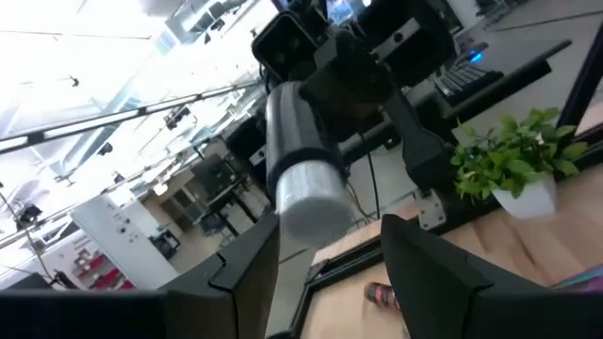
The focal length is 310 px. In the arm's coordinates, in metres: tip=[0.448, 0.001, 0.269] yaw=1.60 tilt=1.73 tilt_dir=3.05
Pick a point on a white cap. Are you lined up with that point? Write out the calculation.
White cap: pixel (306, 193)
Spot straight below the gripper: (332, 225)
Gap right in the image ≈ 0.001 m
Gap up in the image ≈ -0.006 m (as if seen from straight overhead; perspective puts the point's pixel above the landing spot)
Image right, in the arm's axes = (cos(yaw), sin(yaw)) = (cos(1.60), sin(1.60)) = (-0.029, 1.000)
Image up, in the arm's axes = (-sin(yaw), cos(yaw)) = (-1.000, -0.029)
Move = gap right × image right + gap up × image up = 0.001 × (-0.029, 1.000) + (-0.006) × (-1.000, -0.029) = (0.006, 0.001) m
Goal = tip + move = (0.448, 0.001) + (0.006, 0.001) = (0.454, 0.002) m
Length of the move = √(0.006² + 0.001²) = 0.006 m
Lined up (within 0.02 m)? 0.006 < 0.02, so yes
